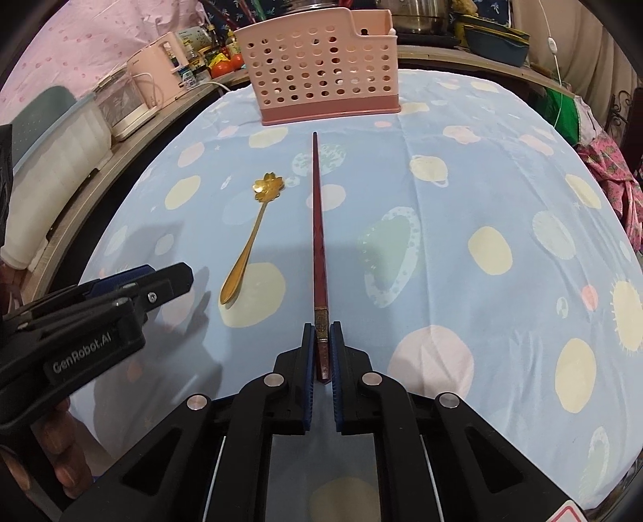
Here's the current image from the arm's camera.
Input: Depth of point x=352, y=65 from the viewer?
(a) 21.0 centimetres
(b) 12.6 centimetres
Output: a
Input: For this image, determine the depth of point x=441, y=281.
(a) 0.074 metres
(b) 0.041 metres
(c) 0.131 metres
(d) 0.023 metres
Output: c
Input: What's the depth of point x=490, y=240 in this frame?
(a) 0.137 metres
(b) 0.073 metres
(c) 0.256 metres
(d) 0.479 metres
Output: a
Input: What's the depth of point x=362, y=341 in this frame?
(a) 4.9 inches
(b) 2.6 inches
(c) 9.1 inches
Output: a
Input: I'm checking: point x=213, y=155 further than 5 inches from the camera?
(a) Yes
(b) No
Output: a
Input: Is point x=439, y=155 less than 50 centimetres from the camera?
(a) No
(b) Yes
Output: b
